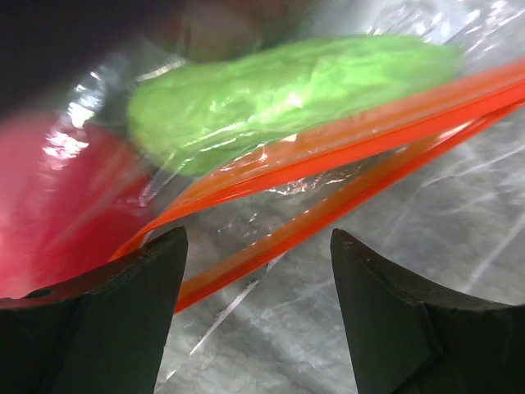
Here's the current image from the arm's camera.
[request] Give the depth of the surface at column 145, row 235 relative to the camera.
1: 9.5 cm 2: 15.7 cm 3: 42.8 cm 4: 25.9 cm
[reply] 2
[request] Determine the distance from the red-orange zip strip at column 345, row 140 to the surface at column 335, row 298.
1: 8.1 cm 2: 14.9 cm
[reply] 1
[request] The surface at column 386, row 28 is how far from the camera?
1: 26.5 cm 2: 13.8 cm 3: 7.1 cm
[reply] 2
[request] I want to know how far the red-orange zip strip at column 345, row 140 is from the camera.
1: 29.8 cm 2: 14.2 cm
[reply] 2
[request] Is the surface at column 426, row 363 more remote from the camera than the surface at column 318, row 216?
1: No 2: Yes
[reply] 1
